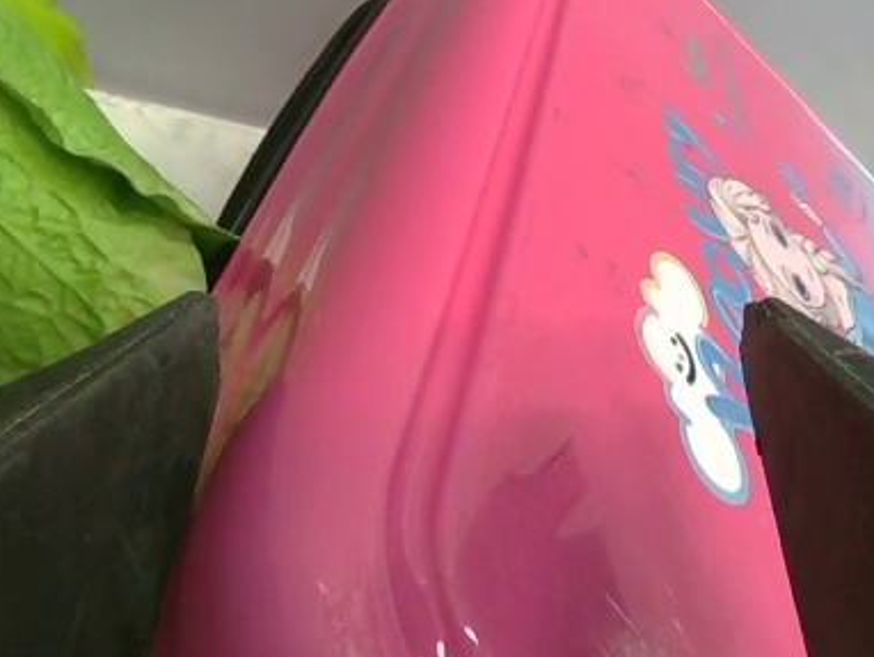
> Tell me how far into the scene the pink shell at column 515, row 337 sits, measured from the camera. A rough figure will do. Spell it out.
seventeen centimetres
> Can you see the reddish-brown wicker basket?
no
